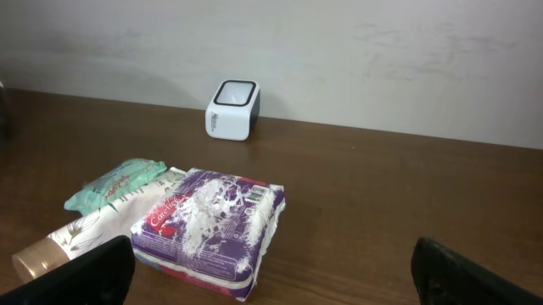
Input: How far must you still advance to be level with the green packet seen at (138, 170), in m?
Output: 0.253 m.
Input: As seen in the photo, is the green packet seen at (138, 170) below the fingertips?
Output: No.
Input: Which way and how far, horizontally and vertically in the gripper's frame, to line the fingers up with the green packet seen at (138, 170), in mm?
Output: Left 178 mm; down 106 mm.
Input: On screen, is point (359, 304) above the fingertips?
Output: No.
